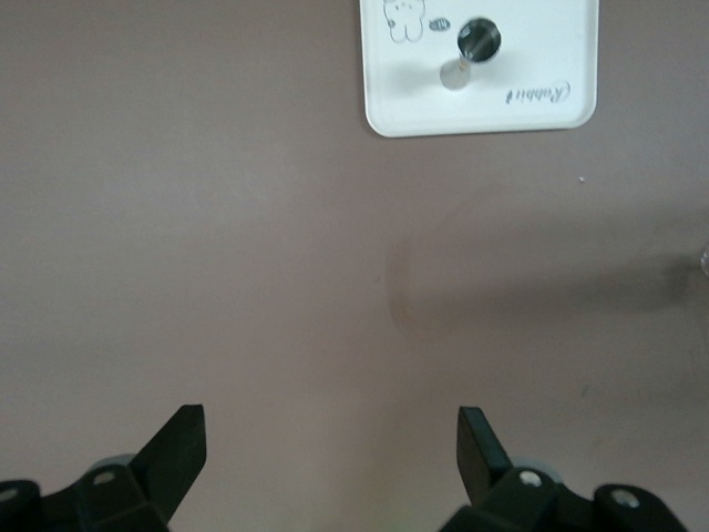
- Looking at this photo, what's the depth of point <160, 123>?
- approx. 0.572 m
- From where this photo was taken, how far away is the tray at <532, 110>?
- approx. 0.577 m
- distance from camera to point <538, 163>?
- approx. 0.589 m
